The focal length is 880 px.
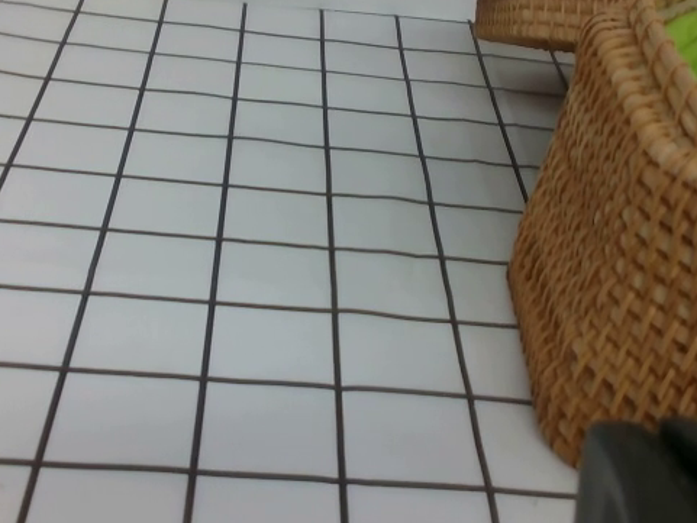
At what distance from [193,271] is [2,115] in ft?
0.564

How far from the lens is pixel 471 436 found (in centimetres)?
37.5

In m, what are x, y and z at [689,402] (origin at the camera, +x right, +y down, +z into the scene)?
(0.118, 0.049, 0.313)

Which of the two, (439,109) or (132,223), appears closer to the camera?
(132,223)

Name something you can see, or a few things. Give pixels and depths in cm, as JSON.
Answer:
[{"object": "basket", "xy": [616, 233], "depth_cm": 32.2}]

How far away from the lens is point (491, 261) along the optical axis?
473 millimetres

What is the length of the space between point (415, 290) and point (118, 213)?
0.520 ft

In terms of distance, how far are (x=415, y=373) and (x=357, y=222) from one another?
0.364 ft

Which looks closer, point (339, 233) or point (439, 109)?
point (339, 233)

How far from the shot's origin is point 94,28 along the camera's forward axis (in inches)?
23.79

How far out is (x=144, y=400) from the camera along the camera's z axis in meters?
0.361

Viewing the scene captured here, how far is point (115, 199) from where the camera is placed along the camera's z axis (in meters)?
0.462

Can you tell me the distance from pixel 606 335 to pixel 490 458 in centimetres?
7.4

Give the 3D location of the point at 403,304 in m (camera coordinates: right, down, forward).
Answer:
(0.027, 0.021, 0.434)

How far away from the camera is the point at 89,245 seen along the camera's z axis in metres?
0.431

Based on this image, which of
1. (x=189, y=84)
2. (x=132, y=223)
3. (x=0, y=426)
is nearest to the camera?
(x=0, y=426)

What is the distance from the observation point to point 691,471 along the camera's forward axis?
0.319 feet

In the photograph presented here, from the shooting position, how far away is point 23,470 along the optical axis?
327mm
